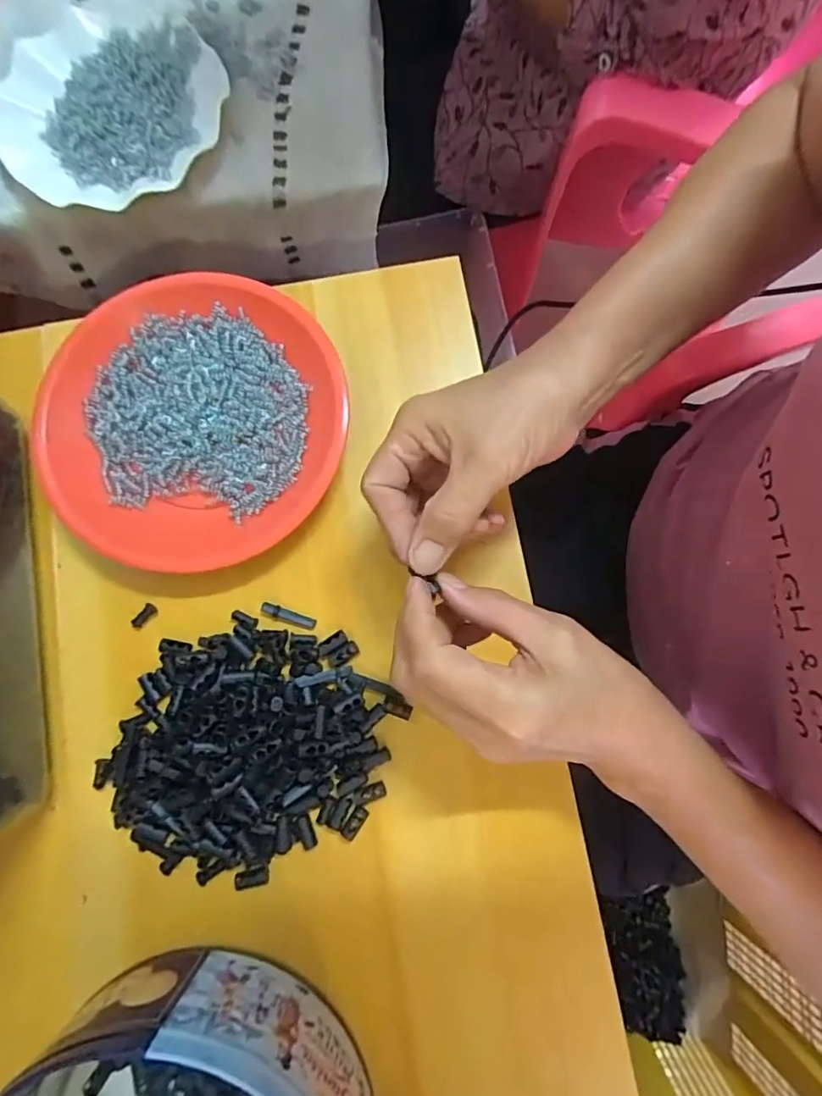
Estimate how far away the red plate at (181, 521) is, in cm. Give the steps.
Edges: (32, 421), (349, 421)
True size: about 20.8 cm
Size in the image = 349 - 32 = 317 px
Focal length: about 540 px
Depth = focal length * true size / size in the image = 540 * 20.8 / 317 = 35.4 cm
